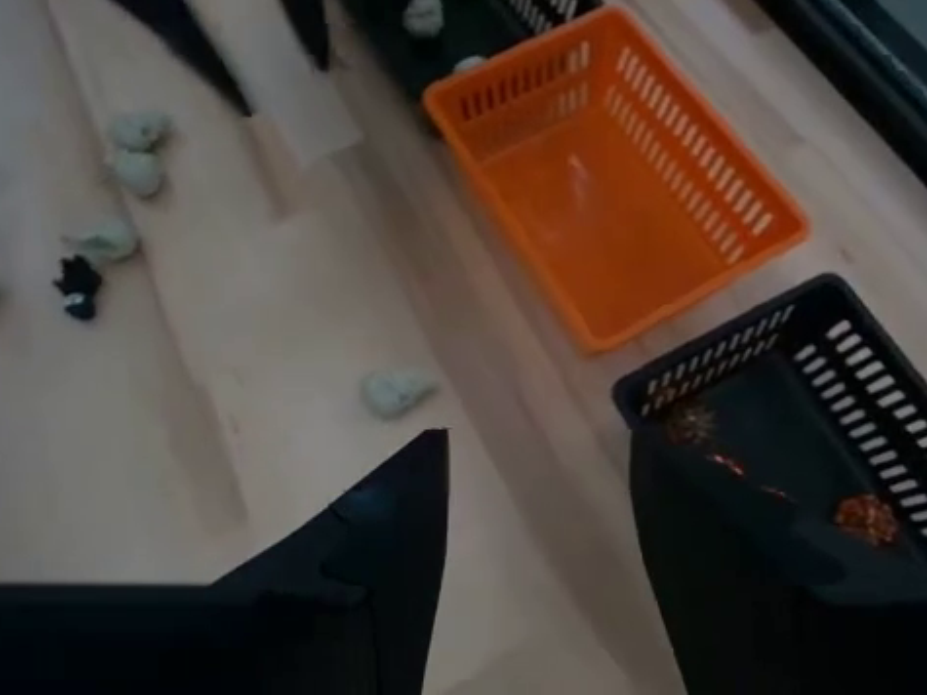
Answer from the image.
> Given the orange basket near (x=641, y=209), is the pale whitish trinket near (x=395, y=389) left or right of it in the image?
left
> If you start at the orange basket near (x=641, y=209) and move toward the pale whitish trinket in the picture, do you go down or up?
down
